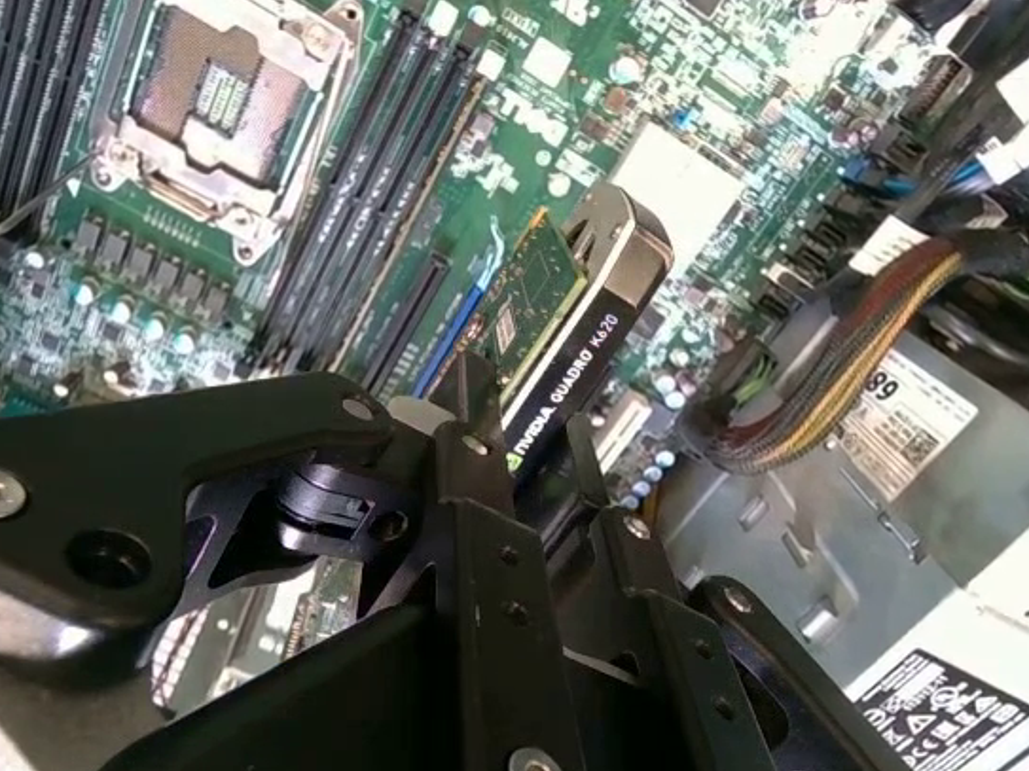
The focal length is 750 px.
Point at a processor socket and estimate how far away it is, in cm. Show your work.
Pixel: (241, 72)
Opposite edges: (131, 68), (325, 141)
Span in the image = √((325 - 131)² + (141 - 68)²) = 207 px
True span ≈ 7.0 cm
Distance = focal length · true span / span in the image = 750 · 7.0 / 207 = 25.4 cm
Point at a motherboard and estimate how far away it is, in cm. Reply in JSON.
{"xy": [177, 190], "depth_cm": 27.8}
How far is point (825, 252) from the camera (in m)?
0.294
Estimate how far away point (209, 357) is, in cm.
31.2
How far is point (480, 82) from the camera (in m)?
0.264
